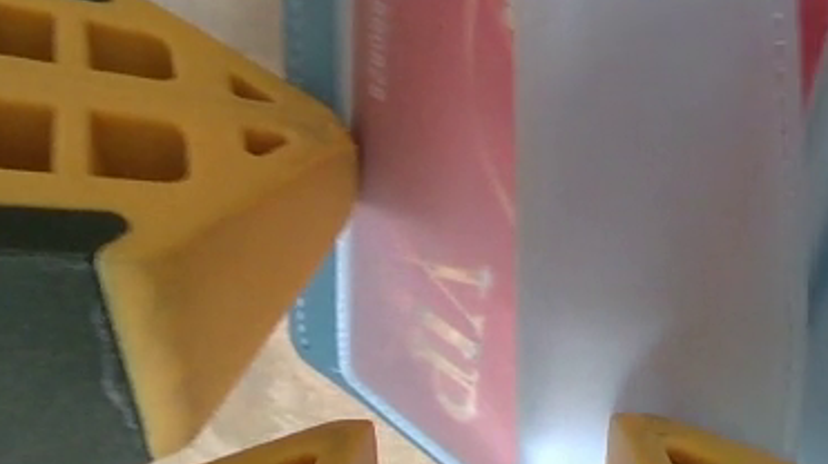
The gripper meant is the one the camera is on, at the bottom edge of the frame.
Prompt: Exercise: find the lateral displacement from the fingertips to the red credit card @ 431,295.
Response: left: 0.9cm

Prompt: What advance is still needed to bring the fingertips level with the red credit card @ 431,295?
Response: around 2.8cm

